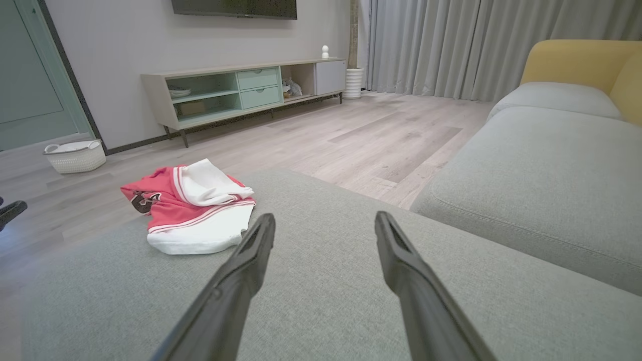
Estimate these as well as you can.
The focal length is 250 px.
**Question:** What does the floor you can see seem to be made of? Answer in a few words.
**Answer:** Wood or wood-look planks

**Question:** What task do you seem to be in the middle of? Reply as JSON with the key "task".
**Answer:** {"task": "picking up or tidying a piece of clothing"}

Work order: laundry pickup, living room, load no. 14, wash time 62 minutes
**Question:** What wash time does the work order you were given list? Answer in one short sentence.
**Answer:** The wash time listed is 62 minutes.

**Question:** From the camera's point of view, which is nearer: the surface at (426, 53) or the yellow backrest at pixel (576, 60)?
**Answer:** the yellow backrest at pixel (576, 60)

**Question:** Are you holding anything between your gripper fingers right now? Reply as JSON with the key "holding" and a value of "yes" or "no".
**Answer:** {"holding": "no"}

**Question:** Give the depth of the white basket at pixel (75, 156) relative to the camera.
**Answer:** roughly 5 feet

